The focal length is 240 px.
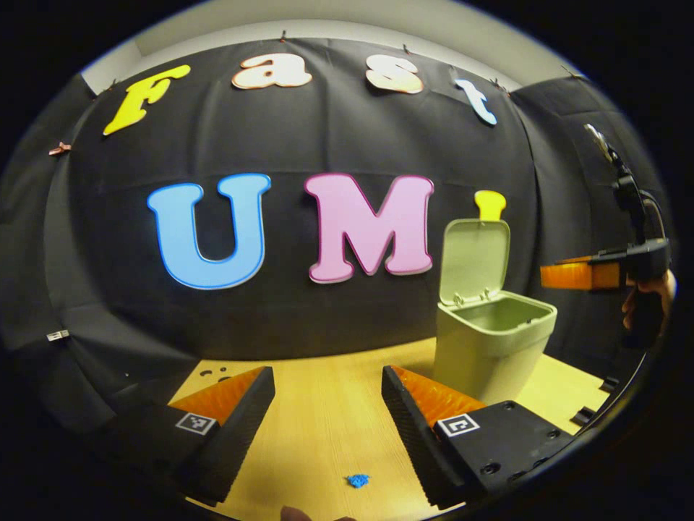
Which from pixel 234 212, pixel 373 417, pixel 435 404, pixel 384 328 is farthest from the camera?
pixel 384 328

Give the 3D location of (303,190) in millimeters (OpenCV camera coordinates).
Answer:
(-103, -193, 531)

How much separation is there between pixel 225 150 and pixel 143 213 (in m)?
0.287

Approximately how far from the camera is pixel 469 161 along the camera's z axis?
0.613 metres

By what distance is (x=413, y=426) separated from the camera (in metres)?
0.070

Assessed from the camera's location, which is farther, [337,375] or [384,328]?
[384,328]

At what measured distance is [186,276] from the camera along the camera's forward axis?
18.97 inches

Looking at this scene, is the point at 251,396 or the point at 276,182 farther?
the point at 276,182

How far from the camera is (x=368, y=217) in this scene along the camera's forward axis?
22.78 inches

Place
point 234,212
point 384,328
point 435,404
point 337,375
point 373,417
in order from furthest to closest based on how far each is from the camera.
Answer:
point 384,328 > point 337,375 > point 234,212 > point 373,417 > point 435,404

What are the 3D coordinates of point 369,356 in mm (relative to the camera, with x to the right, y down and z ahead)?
(74, 340, 668)

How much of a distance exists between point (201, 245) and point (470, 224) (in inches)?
24.51

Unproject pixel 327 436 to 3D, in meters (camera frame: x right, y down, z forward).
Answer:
(-0.029, 0.404, 0.338)

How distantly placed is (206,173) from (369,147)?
1.392 ft

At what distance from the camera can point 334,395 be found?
48.4 centimetres

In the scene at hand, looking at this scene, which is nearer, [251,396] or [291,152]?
[251,396]

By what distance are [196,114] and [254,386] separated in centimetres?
70.1

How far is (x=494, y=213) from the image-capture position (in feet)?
2.179

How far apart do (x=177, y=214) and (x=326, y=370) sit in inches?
24.63

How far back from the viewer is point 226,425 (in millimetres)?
60

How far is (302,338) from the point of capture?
0.623 m

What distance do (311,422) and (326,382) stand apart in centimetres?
16.1

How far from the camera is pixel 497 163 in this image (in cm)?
63.9
